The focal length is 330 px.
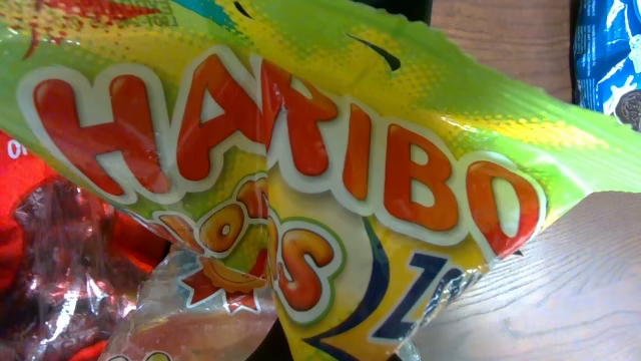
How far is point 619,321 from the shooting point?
45.6cm

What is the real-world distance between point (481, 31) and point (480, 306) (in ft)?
0.828

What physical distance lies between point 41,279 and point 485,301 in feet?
1.135

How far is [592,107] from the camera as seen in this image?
0.919ft

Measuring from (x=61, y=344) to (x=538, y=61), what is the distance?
35.9 cm

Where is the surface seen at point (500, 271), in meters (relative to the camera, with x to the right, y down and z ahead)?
(0.176, 0.089, 0.320)

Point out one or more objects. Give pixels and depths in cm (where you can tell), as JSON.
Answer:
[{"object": "green-yellow Haribo packet", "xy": [331, 171]}, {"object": "red packet", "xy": [50, 231], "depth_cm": 12.6}]

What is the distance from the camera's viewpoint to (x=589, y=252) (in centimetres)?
38.0

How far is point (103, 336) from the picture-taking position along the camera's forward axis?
0.130 meters

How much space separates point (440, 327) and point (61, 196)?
308 millimetres

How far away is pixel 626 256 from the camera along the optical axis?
16.46 inches

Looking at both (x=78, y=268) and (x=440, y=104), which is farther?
(x=78, y=268)

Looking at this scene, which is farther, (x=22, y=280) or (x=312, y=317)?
(x=22, y=280)

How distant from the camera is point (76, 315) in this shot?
5.01 inches

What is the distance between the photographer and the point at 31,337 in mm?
122

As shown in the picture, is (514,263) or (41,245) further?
(514,263)

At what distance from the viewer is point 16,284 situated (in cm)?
12.5

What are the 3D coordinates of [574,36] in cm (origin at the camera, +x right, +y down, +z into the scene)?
(21.4, -12.3, 27.4)
